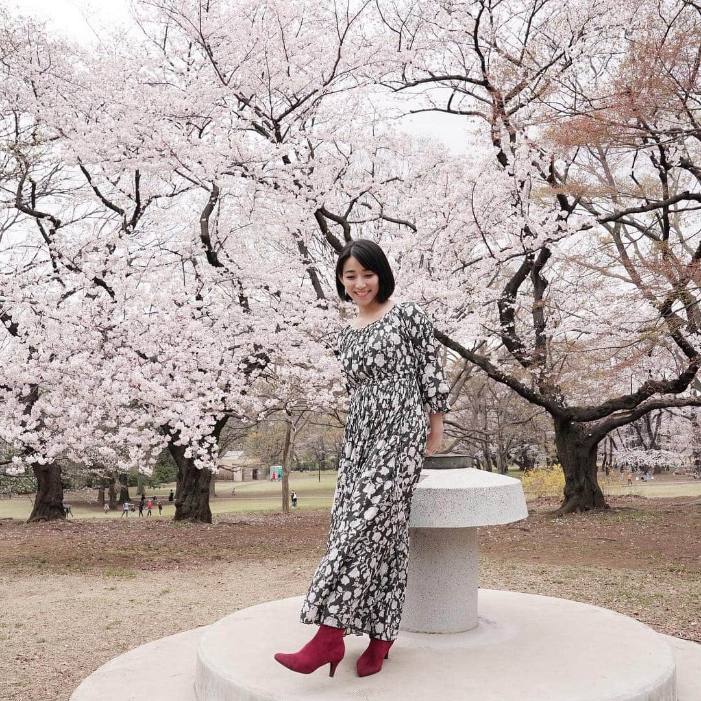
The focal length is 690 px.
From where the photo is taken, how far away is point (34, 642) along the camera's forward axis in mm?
4922

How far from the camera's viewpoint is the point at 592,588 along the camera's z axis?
6.53 metres

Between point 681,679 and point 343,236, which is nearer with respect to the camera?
point 681,679

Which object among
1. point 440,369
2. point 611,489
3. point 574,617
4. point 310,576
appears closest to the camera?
point 440,369

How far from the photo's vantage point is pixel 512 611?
392 cm

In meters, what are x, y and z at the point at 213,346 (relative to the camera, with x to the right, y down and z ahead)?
(-2.11, -0.06, 10.65)

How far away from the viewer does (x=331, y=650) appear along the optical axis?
2664 millimetres

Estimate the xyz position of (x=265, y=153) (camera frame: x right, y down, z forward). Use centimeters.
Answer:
(-114, -262, 921)

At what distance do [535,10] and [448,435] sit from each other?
12875 mm

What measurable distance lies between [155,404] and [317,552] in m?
3.05

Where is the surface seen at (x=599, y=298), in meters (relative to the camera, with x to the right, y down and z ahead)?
(4.08, -0.86, 11.33)

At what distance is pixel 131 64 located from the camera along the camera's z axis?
1050cm

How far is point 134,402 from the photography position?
38.0 ft

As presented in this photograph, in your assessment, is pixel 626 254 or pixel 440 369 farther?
pixel 626 254

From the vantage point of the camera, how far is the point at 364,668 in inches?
111

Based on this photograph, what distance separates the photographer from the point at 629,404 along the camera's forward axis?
38.6 feet

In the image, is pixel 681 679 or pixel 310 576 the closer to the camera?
pixel 681 679

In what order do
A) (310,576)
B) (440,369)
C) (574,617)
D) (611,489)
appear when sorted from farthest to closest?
(611,489), (310,576), (574,617), (440,369)

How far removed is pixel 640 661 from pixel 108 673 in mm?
2565

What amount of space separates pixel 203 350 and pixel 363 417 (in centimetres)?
775

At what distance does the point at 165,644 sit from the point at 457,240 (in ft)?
25.2

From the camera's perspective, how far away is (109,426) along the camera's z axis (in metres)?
10.7

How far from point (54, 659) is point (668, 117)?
26.5 ft
